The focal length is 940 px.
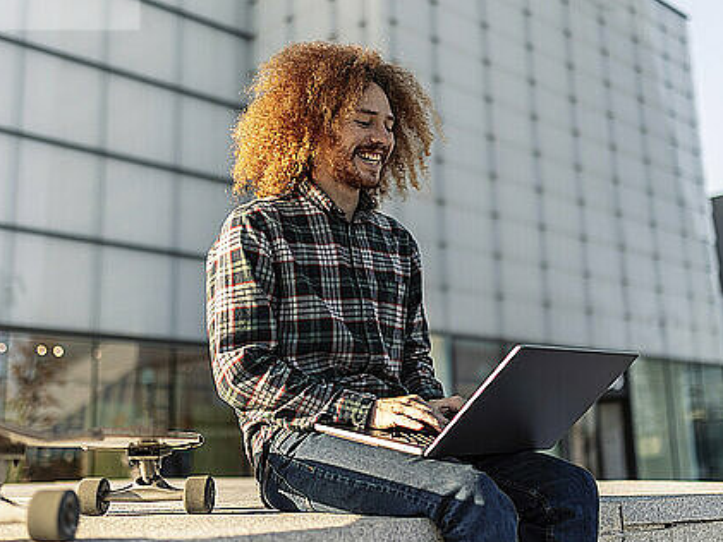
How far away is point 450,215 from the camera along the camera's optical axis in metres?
16.2

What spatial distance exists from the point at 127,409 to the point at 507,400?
13.3 m

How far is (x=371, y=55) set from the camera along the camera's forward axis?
353 centimetres

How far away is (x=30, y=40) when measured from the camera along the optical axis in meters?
15.0

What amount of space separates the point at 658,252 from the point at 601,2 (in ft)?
19.0

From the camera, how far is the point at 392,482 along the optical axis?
2.51 m

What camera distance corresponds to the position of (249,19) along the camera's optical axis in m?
17.7

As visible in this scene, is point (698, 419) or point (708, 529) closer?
point (708, 529)

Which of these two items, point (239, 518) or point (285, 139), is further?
point (285, 139)

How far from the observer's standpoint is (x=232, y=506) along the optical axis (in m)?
3.49

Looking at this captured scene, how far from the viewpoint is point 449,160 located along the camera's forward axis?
16.4m

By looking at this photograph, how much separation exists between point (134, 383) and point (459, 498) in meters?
13.2

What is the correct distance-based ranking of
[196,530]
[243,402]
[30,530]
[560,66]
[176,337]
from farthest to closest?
[560,66], [176,337], [243,402], [196,530], [30,530]

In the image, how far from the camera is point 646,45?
21932mm

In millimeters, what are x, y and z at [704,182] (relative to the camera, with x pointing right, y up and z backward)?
(8336, 2145, -22579)

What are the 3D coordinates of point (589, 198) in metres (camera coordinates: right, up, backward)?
(4.75, 1.52, -19.43)

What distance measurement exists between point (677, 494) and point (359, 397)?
1734mm

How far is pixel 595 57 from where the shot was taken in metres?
20.4

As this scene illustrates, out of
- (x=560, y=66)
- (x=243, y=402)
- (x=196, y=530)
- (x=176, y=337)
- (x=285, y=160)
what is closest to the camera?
(x=196, y=530)

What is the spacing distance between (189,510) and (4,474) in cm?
101

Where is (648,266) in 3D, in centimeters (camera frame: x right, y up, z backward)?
(631, 9, -2055)

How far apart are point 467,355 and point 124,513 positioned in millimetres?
12893
